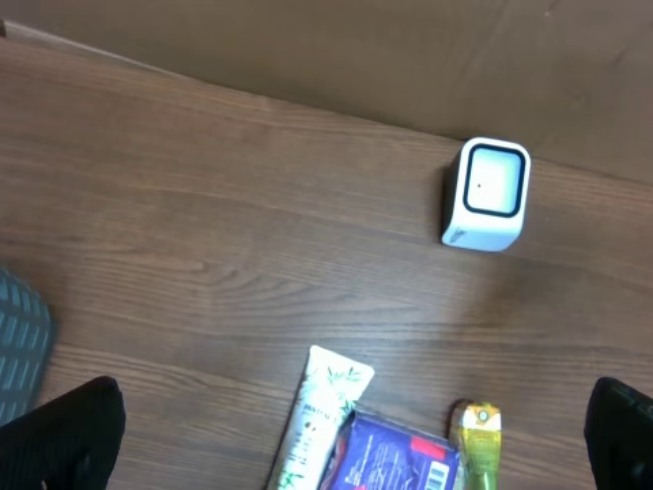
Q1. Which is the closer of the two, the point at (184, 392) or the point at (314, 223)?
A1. The point at (184, 392).

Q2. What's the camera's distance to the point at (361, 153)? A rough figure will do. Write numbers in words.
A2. Six hundred fourteen millimetres.

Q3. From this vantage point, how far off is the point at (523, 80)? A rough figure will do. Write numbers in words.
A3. Five hundred twenty millimetres.

